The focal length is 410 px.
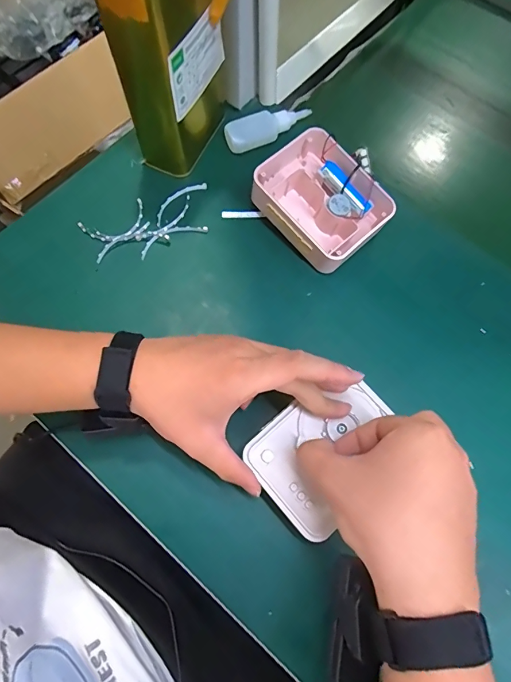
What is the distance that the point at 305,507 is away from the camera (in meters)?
0.331

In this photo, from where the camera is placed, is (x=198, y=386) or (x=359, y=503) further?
(x=198, y=386)

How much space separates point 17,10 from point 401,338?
1.304m

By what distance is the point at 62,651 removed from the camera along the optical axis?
0.344 meters

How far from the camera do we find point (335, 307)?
0.504 meters

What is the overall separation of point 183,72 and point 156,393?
28.8cm

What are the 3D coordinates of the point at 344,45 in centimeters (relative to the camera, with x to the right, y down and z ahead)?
(14.4, -47.8, 66.1)

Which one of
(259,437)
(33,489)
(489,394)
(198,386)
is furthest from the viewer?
(33,489)

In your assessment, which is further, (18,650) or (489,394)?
(489,394)

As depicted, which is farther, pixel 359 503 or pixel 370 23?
pixel 370 23

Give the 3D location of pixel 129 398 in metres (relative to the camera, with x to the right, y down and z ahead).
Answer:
(-0.096, 0.043, 0.310)

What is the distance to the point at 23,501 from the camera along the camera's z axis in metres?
0.529

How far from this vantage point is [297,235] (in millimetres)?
418

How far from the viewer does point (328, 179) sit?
440 millimetres

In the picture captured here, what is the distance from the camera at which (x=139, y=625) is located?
41.6 cm

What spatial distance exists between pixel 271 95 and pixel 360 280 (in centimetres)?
24.7

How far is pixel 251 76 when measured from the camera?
18.65 inches

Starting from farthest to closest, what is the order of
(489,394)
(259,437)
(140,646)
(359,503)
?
(489,394) → (140,646) → (259,437) → (359,503)

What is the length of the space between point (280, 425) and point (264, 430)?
0.015m

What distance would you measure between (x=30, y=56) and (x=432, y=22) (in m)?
1.028

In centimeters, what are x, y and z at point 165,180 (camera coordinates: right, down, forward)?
(-10.4, -18.4, 47.0)

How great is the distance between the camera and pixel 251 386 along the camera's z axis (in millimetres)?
295

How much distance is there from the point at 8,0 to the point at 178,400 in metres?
1.303
